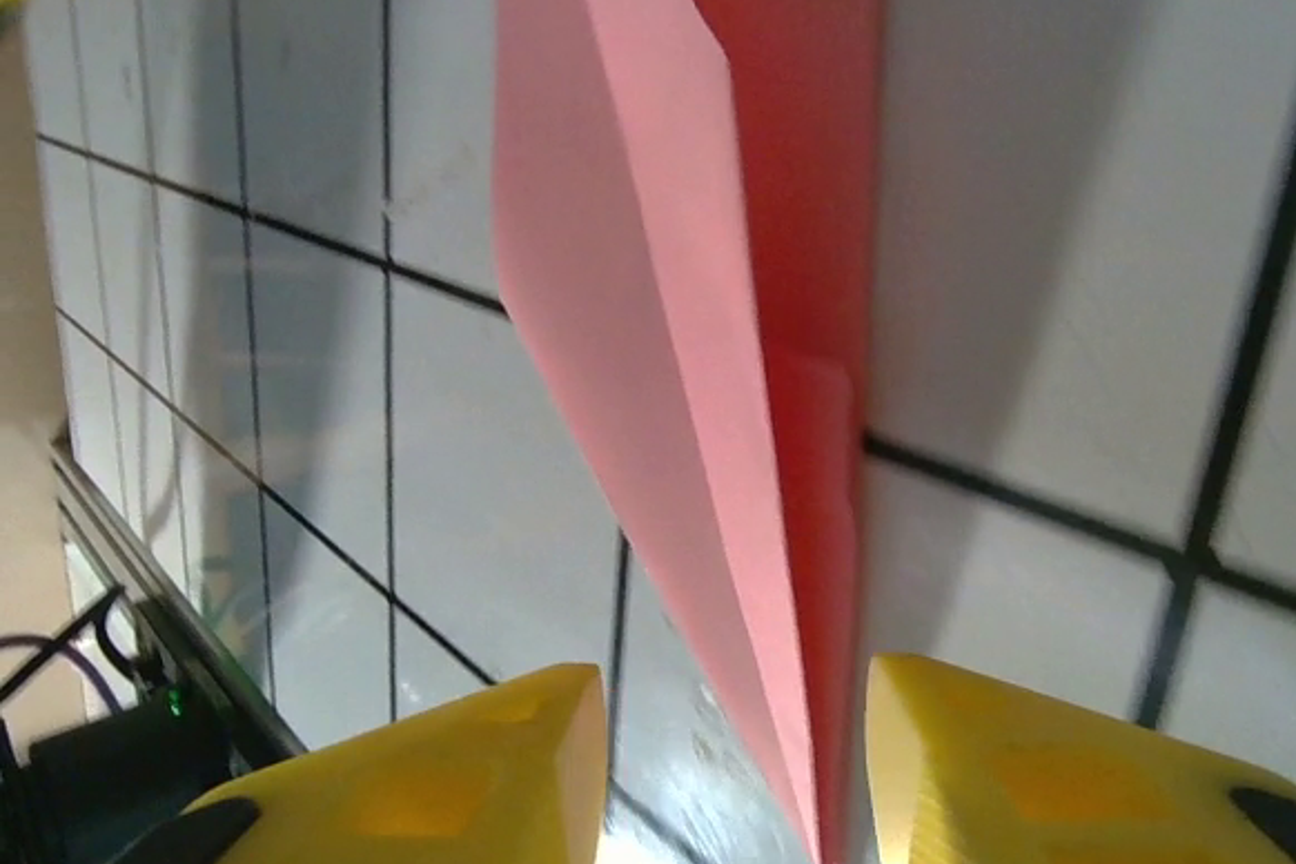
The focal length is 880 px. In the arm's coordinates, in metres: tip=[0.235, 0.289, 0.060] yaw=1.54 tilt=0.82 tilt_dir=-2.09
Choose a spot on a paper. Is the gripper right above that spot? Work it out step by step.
Paper: at (684, 70)
Where the gripper would land: (963, 585)
Offset right in the picture ≈ -0.050 m
Offset up in the picture ≈ 0.081 m
Picture right, in the arm's axes = (cos(yaw), sin(yaw)) = (cos(1.54), sin(1.54)) = (0.031, 1.000)
Picture up, in the arm's axes = (-sin(yaw), cos(yaw)) = (-1.000, 0.031)
Move = offset right · picture right + offset up · picture up = -0.050 · (0.031, 1.000) + 0.081 · (-1.000, 0.031) = (-0.083, -0.047) m
New position = tip + move = (0.235, 0.289) + (-0.083, -0.047) = (0.152, 0.242) m
Distance to move = √((-0.083)² + (-0.047)²) = 0.095 m
Lined up (within 0.02 m)? 0.095 ≥ 0.02, so no
